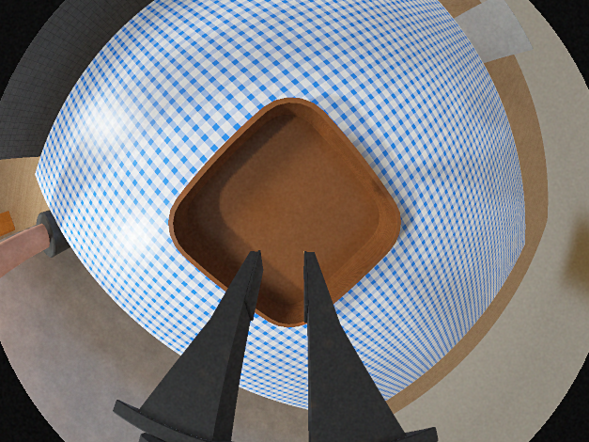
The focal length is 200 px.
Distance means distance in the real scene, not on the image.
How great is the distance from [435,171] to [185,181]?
13.98 inches

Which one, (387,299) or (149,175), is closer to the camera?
(149,175)

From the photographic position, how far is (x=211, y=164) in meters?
0.17

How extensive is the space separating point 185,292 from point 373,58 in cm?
42.6

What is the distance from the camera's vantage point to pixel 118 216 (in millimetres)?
202

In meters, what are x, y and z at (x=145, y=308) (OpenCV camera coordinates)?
(-0.244, 0.143, 0.238)

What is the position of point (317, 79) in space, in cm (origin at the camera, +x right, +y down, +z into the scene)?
(2.8, -17.4, 20.1)

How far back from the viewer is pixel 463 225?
0.952 ft

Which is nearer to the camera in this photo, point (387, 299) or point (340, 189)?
point (340, 189)

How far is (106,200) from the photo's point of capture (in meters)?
0.19

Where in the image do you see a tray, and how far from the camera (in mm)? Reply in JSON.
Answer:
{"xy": [286, 209], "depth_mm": 231}

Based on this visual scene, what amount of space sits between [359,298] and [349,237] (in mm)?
109

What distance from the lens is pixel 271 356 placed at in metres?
0.29

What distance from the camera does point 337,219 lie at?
244 mm

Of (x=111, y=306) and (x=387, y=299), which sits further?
(x=111, y=306)

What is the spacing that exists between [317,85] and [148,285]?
14.14 inches

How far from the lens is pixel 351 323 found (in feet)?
0.97

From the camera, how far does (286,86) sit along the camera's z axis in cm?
19.9
